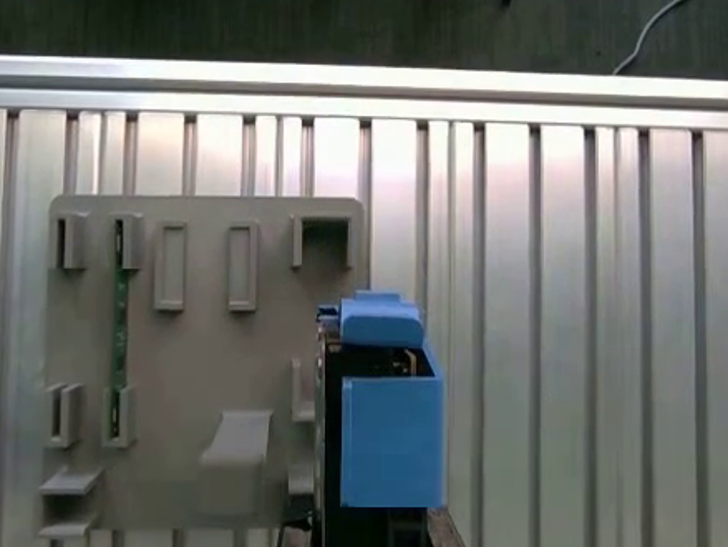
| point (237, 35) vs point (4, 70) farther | point (237, 35) |
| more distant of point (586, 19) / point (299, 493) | point (586, 19) |
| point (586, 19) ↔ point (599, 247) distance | 103.7cm |
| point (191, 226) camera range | 42.2cm |
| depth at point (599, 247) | 46.5cm |
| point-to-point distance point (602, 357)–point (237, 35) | 103.3cm |
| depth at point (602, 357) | 46.4cm |
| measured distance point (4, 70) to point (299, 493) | 33.8cm |
